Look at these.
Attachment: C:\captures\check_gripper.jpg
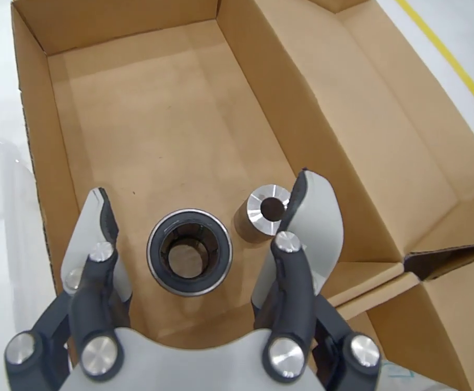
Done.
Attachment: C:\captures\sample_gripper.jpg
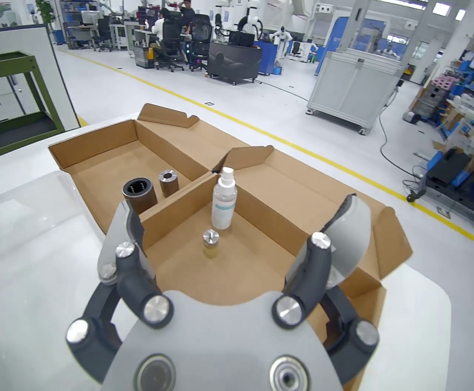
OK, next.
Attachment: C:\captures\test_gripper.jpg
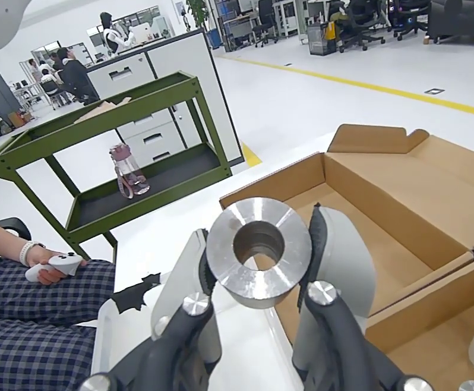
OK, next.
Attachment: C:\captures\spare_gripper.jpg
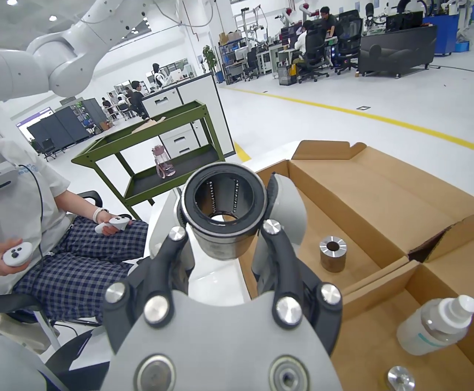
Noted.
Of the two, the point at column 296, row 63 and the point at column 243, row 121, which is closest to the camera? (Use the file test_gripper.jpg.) The point at column 243, row 121.
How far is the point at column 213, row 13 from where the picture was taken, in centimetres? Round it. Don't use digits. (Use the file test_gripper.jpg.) Five hundred ninety-three centimetres.
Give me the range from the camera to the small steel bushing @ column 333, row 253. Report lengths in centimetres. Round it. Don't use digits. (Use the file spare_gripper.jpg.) Twenty-six centimetres.
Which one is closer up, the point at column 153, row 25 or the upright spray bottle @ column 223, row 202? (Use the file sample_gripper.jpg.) The upright spray bottle @ column 223, row 202.
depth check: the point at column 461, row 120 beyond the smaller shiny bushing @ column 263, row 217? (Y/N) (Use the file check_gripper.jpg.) Y.
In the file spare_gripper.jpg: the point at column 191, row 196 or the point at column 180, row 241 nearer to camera The point at column 180, row 241.
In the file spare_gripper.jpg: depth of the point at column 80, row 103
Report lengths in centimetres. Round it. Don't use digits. Four hundred fifty-four centimetres.
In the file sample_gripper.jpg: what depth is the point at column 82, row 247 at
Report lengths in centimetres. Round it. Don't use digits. Thirty centimetres.
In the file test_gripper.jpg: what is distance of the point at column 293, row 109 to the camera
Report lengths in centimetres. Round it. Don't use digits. Two hundred seventy-seven centimetres.
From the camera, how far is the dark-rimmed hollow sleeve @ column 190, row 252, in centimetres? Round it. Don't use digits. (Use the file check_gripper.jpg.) Twenty-one centimetres.
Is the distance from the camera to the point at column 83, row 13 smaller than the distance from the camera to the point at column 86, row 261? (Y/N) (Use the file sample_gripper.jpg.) N.
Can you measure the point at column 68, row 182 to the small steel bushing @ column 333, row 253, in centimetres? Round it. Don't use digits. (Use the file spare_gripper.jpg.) Ninety-five centimetres.
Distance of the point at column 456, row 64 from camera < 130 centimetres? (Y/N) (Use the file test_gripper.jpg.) N.
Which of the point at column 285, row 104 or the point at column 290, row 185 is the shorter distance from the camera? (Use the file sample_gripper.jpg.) The point at column 290, row 185.
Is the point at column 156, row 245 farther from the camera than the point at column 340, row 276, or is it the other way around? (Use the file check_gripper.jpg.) The point at column 340, row 276.
